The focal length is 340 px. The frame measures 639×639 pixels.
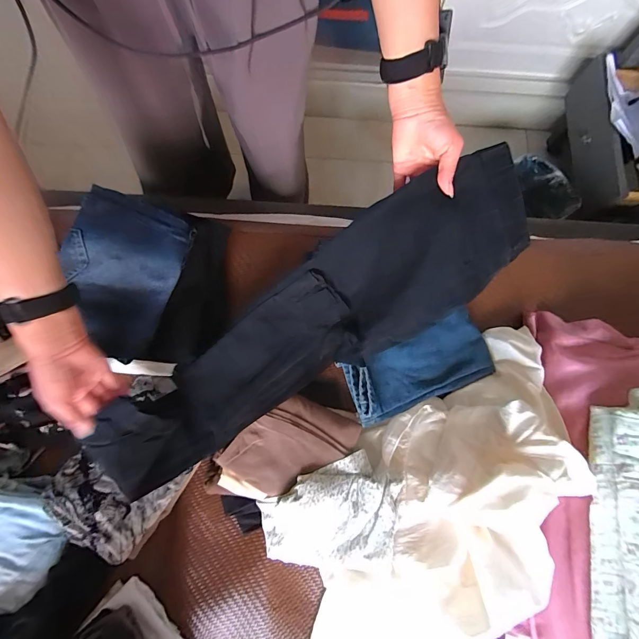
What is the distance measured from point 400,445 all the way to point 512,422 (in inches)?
6.62

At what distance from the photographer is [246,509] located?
21.89 inches

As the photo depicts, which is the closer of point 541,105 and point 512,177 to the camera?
point 512,177

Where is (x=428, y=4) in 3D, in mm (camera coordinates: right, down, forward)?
(107, -310, 333)

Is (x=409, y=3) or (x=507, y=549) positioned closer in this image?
(x=409, y=3)

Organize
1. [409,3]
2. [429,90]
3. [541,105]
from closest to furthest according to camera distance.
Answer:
[409,3] < [429,90] < [541,105]

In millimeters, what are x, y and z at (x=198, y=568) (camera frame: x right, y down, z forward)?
(-195, 400, 543)

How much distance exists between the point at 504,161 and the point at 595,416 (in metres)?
0.41

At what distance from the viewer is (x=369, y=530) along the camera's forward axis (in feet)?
1.62

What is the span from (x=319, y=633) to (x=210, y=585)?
184mm

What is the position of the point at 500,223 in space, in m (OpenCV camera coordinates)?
(0.227, -0.120, 0.424)

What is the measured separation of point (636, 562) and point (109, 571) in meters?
0.73

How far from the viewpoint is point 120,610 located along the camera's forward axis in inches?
19.28

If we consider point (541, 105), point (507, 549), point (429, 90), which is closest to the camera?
point (429, 90)

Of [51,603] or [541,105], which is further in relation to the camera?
[541,105]

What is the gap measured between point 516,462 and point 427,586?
21.2 cm

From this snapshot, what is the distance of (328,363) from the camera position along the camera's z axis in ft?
1.96

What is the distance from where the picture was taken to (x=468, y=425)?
0.53 m

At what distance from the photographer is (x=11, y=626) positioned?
47.0cm

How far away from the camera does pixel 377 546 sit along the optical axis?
485 millimetres

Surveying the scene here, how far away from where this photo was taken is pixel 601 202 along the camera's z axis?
78.9 centimetres

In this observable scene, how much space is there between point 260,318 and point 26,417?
42.0 centimetres

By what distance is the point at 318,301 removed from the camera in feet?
1.77
